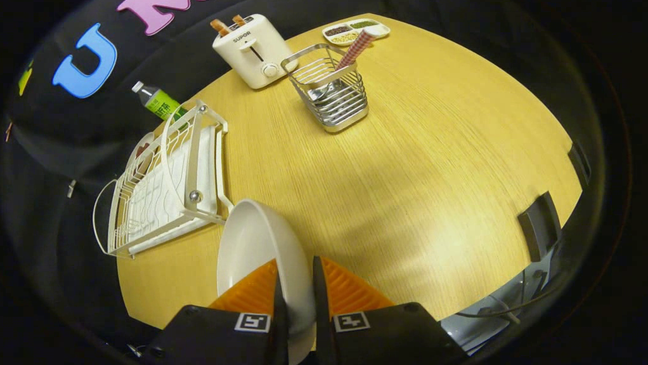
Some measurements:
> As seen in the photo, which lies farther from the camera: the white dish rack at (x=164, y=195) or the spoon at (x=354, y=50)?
white dish rack
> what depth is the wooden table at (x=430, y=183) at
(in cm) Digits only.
20.0
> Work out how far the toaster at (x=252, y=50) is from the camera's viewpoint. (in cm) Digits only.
28.3
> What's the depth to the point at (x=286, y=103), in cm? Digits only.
33.0
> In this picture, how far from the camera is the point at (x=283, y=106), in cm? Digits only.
33.0
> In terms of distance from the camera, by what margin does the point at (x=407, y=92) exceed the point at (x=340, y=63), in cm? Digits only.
7.3
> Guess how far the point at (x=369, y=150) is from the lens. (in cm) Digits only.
24.0
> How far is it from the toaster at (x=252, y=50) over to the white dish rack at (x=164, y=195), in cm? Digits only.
37.8
